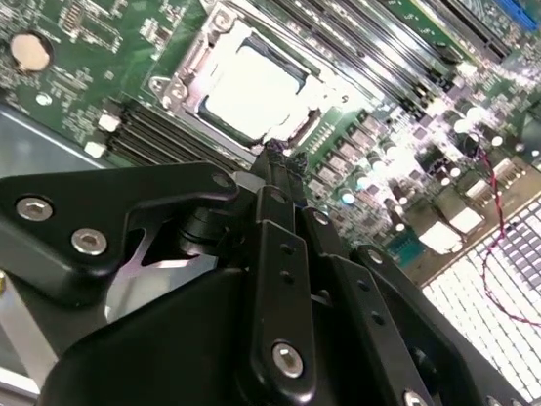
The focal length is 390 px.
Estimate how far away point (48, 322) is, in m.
0.066
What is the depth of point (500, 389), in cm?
8.2
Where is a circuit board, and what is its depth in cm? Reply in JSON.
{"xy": [381, 55], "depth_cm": 21.1}
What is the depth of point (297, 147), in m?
0.239
